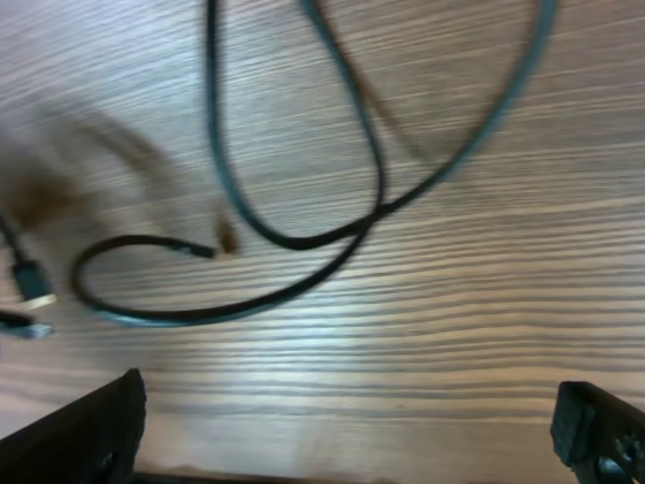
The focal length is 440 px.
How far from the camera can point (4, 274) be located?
37.2cm

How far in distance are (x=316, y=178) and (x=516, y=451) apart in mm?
228

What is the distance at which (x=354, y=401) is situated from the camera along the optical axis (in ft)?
1.026

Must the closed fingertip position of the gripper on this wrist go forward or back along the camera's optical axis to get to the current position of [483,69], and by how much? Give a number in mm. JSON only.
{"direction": "forward", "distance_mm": 96}

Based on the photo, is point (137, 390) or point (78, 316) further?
point (78, 316)

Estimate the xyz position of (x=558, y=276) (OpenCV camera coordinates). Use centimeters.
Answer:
(12.5, 1.8, 22.2)

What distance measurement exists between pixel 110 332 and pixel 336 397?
190mm

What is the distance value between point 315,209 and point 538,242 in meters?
0.122

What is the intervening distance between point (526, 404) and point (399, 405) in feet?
0.272

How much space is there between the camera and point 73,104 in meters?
0.272

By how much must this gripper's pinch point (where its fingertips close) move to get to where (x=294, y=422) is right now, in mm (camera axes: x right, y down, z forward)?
(-28, 107, 249)

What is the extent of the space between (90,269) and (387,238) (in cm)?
22.8

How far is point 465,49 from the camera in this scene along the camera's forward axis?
189mm

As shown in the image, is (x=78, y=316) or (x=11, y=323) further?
(x=78, y=316)

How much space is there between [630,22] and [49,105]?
0.313 m

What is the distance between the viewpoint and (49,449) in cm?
7.0

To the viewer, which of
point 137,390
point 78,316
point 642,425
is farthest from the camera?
point 78,316

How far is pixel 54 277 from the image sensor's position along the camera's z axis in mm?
353

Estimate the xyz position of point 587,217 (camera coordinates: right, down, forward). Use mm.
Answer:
(130, -12, 204)

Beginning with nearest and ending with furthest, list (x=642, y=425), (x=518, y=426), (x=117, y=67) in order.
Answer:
(x=642, y=425)
(x=117, y=67)
(x=518, y=426)

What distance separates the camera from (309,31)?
0.208m

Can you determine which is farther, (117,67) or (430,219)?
(117,67)

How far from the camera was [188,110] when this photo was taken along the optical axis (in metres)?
0.249

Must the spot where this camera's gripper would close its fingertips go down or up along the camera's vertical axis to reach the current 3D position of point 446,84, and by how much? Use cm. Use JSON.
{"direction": "up", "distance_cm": 10.8}

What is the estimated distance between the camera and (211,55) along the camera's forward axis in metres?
0.230

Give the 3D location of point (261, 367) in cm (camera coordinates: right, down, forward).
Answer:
(-4.4, 9.3, 32.6)

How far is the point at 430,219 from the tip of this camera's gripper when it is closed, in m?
0.153
